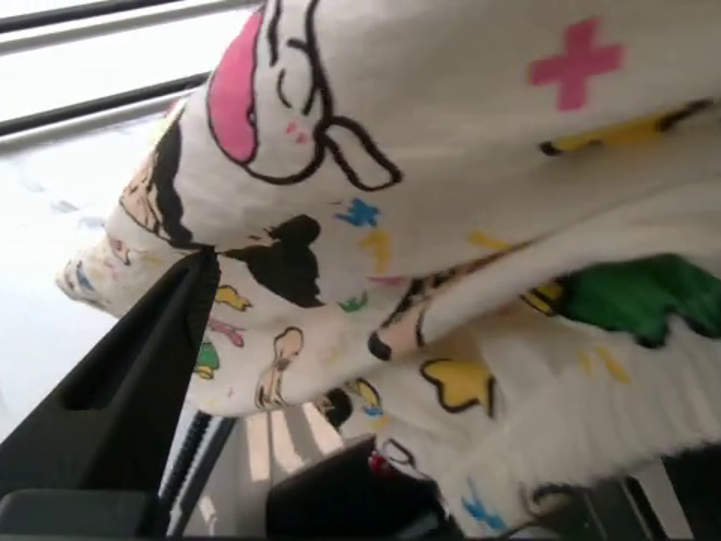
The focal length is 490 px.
From the camera, how far is the spot at pixel x=18, y=371? [cm] Return JSON. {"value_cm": 65}
Which object, the spot at pixel x=274, y=459 or the spot at pixel x=12, y=284, has more distance to the camera? Return JSON. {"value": "spot at pixel x=12, y=284"}
I'd like the distance from the camera to the spot at pixel x=87, y=160. [cm] Return JSON. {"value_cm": 72}
quick q: the spot at pixel x=277, y=463 under 80 cm from the cam? Return JSON. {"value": true}
